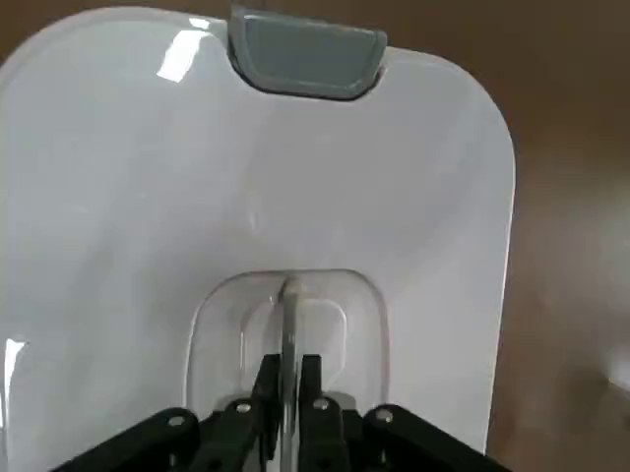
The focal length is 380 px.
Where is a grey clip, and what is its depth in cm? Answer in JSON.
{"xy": [306, 54], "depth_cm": 15.3}
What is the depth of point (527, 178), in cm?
38.1
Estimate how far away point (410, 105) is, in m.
0.174
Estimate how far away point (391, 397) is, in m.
0.195
